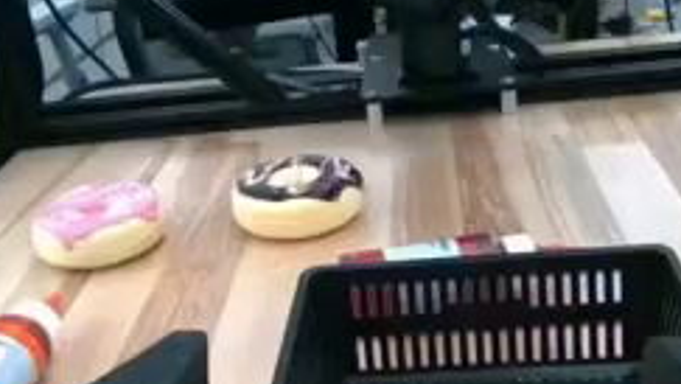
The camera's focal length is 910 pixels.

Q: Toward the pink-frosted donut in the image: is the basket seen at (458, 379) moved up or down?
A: Up
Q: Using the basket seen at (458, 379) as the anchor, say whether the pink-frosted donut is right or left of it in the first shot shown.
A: Left
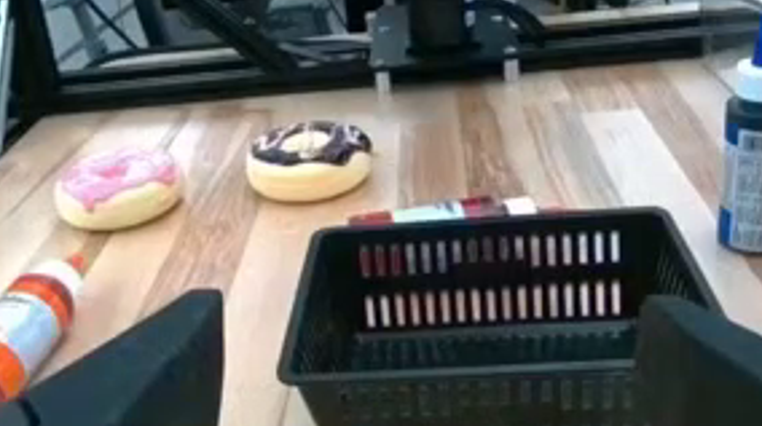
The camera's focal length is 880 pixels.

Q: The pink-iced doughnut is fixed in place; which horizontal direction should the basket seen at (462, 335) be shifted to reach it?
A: Left
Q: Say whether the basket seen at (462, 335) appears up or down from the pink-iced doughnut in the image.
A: Down
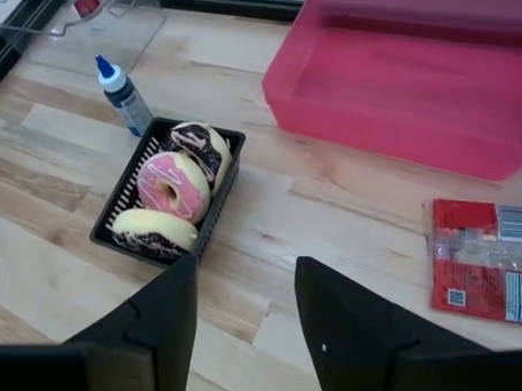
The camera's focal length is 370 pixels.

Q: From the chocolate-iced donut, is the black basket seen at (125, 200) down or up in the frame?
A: Down
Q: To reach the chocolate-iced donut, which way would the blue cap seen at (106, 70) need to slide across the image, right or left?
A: Right
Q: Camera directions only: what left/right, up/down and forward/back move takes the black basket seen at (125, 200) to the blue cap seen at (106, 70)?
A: Left by 0.023 m; up by 0.143 m; forward by 0.009 m
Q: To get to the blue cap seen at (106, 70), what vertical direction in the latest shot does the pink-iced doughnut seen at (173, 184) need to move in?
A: Up
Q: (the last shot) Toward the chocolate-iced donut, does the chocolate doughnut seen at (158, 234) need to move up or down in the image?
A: Up
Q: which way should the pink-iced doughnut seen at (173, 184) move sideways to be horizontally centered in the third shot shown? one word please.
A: Right
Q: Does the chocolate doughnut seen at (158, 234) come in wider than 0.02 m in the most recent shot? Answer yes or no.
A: Yes
